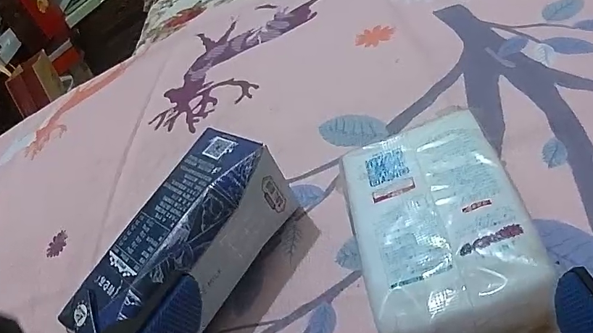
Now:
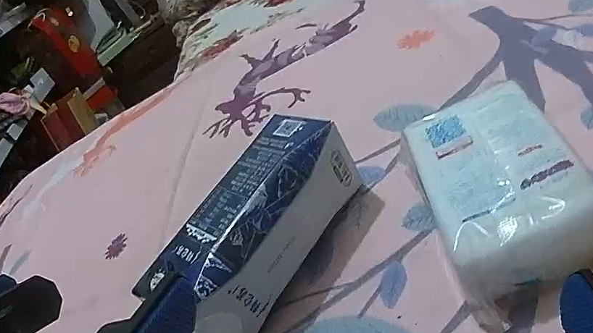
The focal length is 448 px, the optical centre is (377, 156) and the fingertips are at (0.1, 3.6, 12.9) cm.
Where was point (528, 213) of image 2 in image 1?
[463, 286]
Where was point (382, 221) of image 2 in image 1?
[315, 253]
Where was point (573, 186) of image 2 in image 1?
[517, 259]
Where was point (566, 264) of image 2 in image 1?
out of view
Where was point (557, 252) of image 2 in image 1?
[492, 327]
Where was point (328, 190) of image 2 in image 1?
[259, 218]
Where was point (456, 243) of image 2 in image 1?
[382, 310]
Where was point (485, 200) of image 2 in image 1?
[418, 264]
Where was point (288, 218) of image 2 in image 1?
[213, 252]
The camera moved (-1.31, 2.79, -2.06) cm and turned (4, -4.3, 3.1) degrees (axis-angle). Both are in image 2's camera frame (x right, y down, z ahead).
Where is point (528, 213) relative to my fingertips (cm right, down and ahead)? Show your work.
Same point in image 1: (463, 286)
Lens distortion: small
Corrected for the turn = (463, 286) rotated by (-4, 4.3, -3.1) degrees = (509, 317)
Disparity in y = 317 - 213 = 104 px
Pixels from centre = 317 - 156 = 161 px
Depth = (focal length * move down - pixels from centre * move ahead) / disparity = (448 * 2.79 - 161 * (-2.06)) / 104 = (1249.92 - (-331.66)) / 104 = 1581.58 / 104 = 15.2 cm
Right of the camera: about 5.4 cm
Down from the camera: about 2.0 cm
Offset = (right, down, depth) - fingertips = (5.4, 2.0, 15.2) - (0.1, 3.6, 12.9) = (5.3, -1.6, 2.3) cm
Would the fingertips close on that exact spot? no
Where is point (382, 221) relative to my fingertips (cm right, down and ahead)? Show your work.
Same point in image 1: (315, 253)
Lens distortion: small
Corrected for the turn = (315, 253) rotated by (-4, 4.3, -3.1) degrees = (354, 288)
Disparity in y = 288 - 221 = 67 px
Pixels from centre = 288 - 156 = 132 px
Depth = (focal length * move down - pixels from centre * move ahead) / disparity = (448 * 2.79 - 132 * (-2.06)) / 67 = (1249.92 - (-271.92)) / 67 = 1521.84 / 67 = 22.7 cm
Right of the camera = (x - centre x) * depth / focal length = (382 - 377) * 22.7 / 448 = 0.3 cm
Down from the camera = (y - centre y) * depth / focal length = (221 - 156) * 22.7 / 448 = 3.3 cm
Offset = (right, down, depth) - fingertips = (0.3, 3.3, 22.7) - (0.1, 3.6, 12.9) = (0.2, -0.3, 9.8) cm
Would the fingertips close on that exact spot? no
